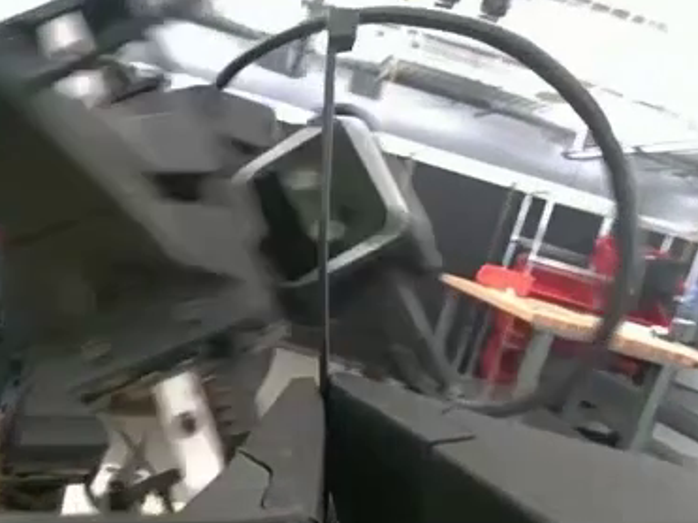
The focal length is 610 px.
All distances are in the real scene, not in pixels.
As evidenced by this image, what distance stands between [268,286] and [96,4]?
0.115m

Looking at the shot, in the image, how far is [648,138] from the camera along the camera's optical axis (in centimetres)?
479.1

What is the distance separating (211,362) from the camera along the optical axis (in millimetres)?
159

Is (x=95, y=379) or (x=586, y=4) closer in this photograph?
(x=95, y=379)

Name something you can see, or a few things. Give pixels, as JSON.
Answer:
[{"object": "ziptie", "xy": [322, 194]}]

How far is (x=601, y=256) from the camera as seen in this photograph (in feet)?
14.954

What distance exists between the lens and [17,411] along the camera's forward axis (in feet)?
1.371

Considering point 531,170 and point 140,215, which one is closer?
point 140,215

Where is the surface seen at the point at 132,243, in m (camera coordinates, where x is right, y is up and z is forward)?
(-0.051, 0.004, 0.139)

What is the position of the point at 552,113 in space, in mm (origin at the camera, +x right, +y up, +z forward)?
(1511, 1111, 4919)

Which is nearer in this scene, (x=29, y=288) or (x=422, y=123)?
(x=29, y=288)

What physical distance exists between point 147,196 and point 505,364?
4.181m

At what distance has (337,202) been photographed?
0.648 ft

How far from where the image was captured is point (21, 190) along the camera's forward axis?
0.415 feet

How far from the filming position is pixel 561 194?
15.912 ft

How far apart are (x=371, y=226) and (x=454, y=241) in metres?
4.494

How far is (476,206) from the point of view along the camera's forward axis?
4699 mm

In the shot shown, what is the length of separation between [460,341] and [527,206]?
1263 millimetres
